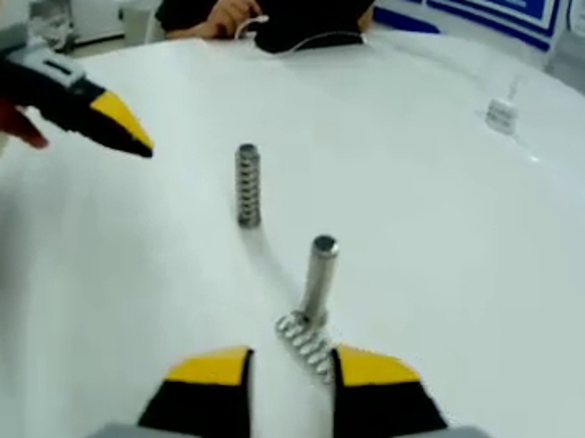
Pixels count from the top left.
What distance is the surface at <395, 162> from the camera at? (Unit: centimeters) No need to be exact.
30
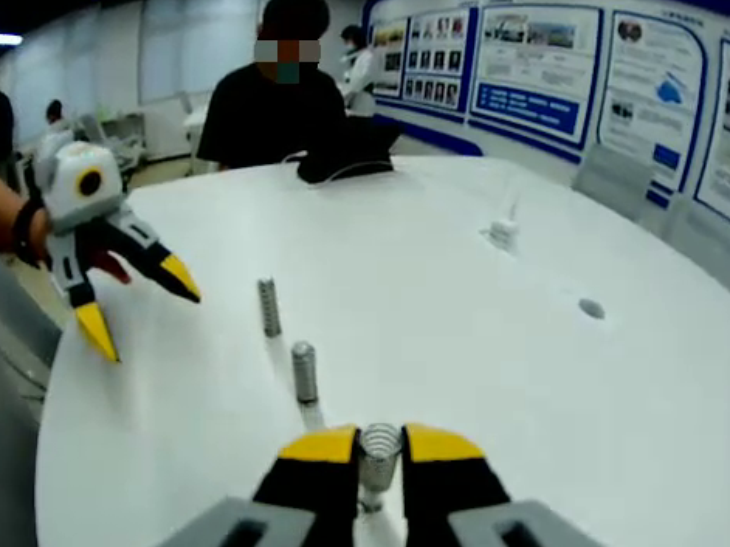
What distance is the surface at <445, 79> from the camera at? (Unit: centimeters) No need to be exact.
269
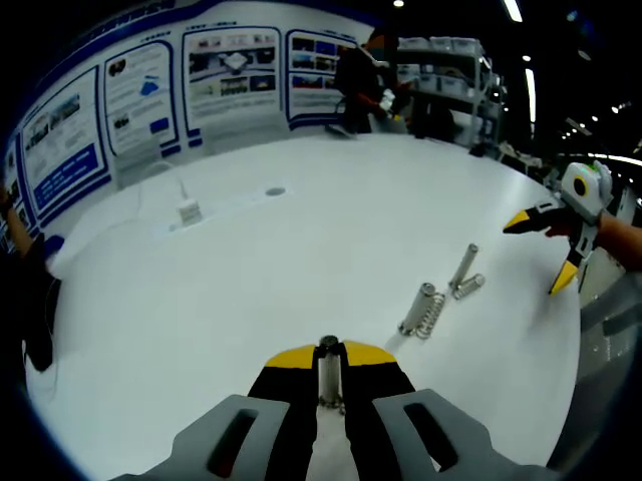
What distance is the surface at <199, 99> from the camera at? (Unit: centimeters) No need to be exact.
128
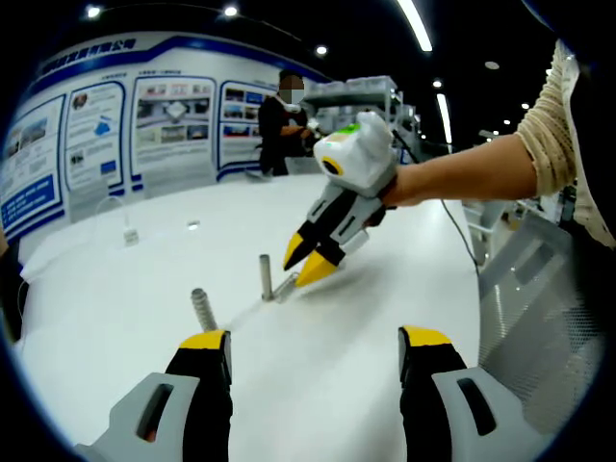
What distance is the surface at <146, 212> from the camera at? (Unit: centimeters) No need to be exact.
55
